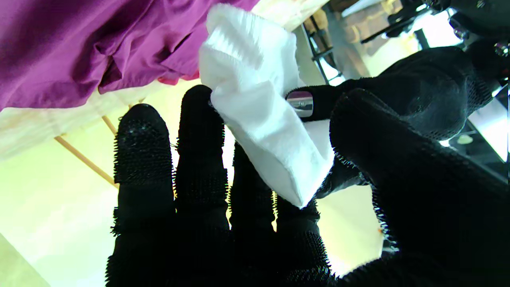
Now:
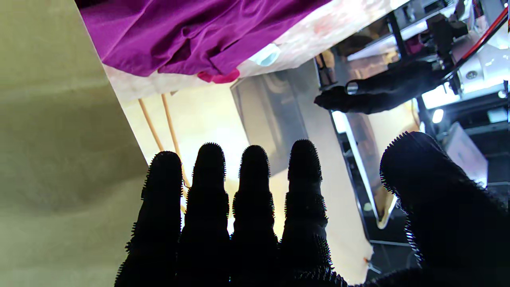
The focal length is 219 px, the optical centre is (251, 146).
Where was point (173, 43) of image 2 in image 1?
[93, 65]
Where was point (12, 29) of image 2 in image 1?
out of view
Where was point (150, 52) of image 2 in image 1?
[70, 78]
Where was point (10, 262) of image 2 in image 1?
out of view
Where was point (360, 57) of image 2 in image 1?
[356, 10]
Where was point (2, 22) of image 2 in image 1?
out of view
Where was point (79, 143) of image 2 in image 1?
out of view
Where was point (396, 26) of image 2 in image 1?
out of view
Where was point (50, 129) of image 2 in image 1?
out of view
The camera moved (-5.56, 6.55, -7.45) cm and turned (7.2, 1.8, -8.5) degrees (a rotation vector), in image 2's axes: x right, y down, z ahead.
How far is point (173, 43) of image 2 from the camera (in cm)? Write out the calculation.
Same point in image 1: (93, 65)
Lens distortion: small
Corrected for the turn = (93, 65) rotated by (-7.2, -1.8, 8.5) degrees = (101, 71)
Shift in x = 101 - 173 = -72 px
Pixels from centre = 101 - 251 = -150 px
Depth = (focal length * move right - pixels from centre * move ahead) / shift = (219 * (-5.56) - (-150) * (-7.45)) / (-72) = (-1217.64 - 1117.5) / (-72) = -2335.14 / (-72) = 32.4 cm
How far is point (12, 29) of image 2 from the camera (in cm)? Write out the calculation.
Same point in image 1: out of view, so can't triangulate
Depth by eye ~ 10.7 cm
